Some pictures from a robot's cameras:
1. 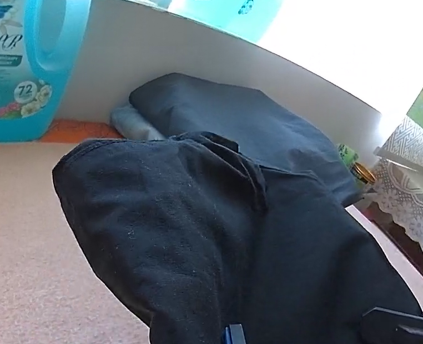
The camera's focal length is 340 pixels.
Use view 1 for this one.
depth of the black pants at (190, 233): 11.0 cm
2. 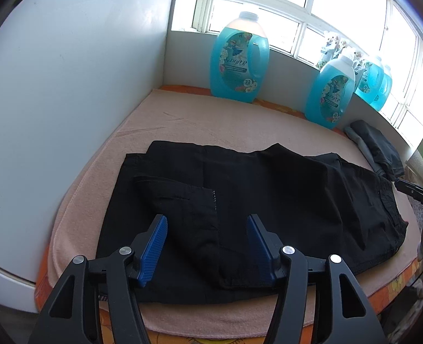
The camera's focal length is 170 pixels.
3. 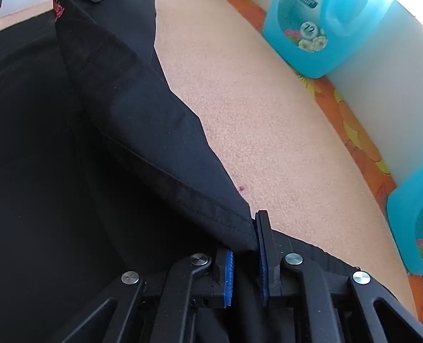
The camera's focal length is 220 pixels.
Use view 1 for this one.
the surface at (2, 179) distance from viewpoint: 27.6 cm
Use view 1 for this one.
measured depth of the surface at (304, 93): 66.9 cm
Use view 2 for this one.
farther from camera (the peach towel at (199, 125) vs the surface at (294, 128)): the surface at (294, 128)
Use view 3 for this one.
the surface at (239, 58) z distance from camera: 25.2 cm
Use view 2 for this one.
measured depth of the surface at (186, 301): 11.9 cm
